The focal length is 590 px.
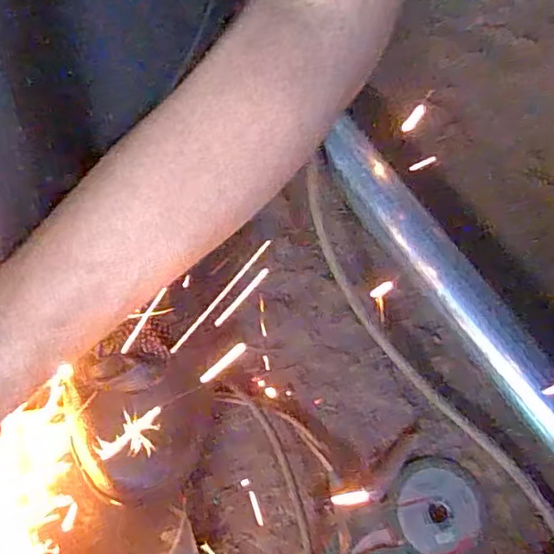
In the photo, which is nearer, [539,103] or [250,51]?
[250,51]

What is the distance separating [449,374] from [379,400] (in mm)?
70

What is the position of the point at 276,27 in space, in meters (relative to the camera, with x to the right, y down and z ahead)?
(-0.001, -0.086, 0.212)

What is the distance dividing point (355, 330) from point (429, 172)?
0.150 metres

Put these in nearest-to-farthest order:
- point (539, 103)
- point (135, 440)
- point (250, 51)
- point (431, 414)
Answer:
point (250, 51)
point (135, 440)
point (539, 103)
point (431, 414)

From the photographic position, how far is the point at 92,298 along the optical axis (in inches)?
9.17

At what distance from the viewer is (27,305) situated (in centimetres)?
23.3

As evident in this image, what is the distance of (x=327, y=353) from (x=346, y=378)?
1.03 inches

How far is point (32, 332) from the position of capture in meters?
0.231

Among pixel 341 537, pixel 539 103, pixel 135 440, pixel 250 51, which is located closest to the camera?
pixel 250 51

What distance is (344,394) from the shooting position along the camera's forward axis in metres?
0.489

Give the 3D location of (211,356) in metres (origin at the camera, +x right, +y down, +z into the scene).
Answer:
(-0.052, 0.063, 0.461)

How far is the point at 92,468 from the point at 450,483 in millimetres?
280

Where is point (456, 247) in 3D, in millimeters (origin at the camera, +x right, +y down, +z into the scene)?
(148, -23, 496)

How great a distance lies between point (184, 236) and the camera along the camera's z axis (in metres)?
0.230

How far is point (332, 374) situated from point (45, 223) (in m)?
0.306

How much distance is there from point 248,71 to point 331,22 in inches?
1.31

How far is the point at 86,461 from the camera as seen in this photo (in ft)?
1.309

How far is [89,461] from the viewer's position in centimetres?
39.8

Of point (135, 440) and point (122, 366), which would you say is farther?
point (122, 366)

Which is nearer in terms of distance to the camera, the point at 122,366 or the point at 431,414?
the point at 122,366

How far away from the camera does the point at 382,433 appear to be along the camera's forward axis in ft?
1.570

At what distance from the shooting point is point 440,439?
1.557ft
